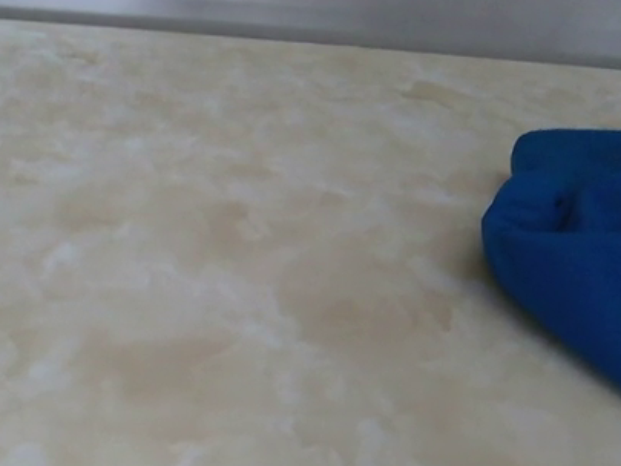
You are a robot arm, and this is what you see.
Estimate how far from the lens pixel <503, 258> is.
244 mm
How far from the camera would you say pixel <508, 465> is?
201 mm
I need to know if pixel <131, 328> is closer than 110 mm to the camera. (yes/no)
no
Say which is more distant from the camera: pixel <20, 399> or pixel <204, 336>.
pixel <204, 336>
Estimate depth: pixel <75, 295>.
224 mm
